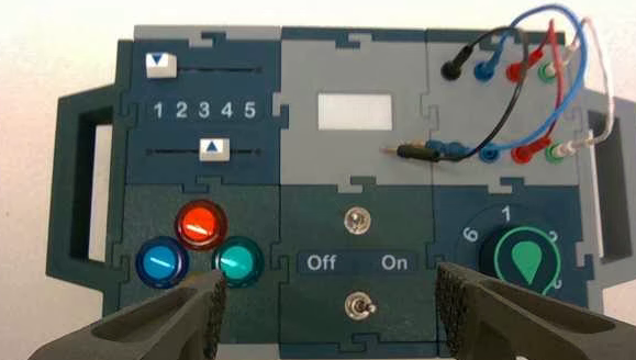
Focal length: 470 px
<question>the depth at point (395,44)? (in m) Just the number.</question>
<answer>0.321</answer>
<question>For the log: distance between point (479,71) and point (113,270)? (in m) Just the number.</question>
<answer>0.270</answer>
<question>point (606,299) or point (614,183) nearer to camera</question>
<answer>point (614,183)</answer>
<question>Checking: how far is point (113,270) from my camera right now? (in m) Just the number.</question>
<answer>0.283</answer>
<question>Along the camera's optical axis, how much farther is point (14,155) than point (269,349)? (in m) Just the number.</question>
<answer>0.095</answer>
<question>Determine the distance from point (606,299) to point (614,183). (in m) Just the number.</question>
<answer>0.115</answer>
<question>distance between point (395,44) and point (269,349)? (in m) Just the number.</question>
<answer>0.216</answer>
